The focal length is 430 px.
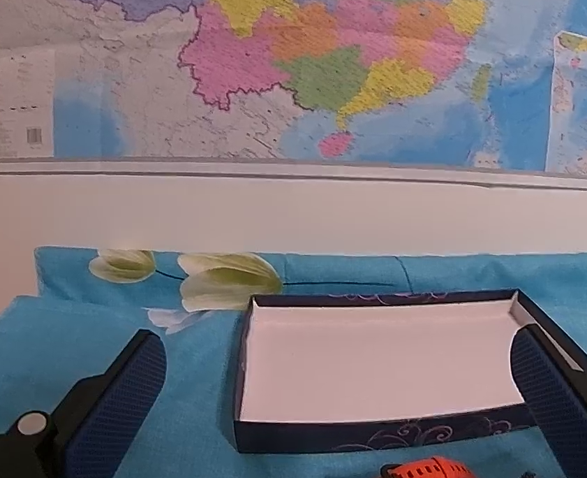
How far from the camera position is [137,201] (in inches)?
19.53

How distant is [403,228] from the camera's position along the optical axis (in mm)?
503

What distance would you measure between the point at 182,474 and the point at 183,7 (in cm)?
45.5

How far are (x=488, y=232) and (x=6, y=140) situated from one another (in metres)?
0.647

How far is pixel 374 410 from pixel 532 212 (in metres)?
0.352

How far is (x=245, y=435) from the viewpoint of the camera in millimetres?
258

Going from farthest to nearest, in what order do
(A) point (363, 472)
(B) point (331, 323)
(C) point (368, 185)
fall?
(C) point (368, 185), (B) point (331, 323), (A) point (363, 472)

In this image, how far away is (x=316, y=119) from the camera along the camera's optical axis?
0.465 m

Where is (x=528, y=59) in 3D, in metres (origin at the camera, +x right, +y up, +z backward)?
(0.284, 0.217, -0.435)

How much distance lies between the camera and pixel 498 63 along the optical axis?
0.438 metres

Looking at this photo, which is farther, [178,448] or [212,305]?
[212,305]

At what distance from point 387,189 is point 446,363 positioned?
21.5 centimetres

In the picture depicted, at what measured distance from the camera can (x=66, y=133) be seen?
0.472 m

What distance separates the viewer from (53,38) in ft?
1.429

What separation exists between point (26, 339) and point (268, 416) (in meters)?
0.259

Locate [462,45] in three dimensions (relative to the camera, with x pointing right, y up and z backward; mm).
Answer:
(192, 222, -432)

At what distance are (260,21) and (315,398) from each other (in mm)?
385

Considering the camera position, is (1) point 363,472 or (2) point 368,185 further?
(2) point 368,185

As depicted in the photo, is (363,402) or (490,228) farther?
(490,228)

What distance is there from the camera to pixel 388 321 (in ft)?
1.414

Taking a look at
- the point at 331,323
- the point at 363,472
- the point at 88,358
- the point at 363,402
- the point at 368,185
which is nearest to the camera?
the point at 363,472

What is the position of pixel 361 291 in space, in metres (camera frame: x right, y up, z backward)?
(0.078, -0.061, -0.493)

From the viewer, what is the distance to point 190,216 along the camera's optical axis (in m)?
0.501
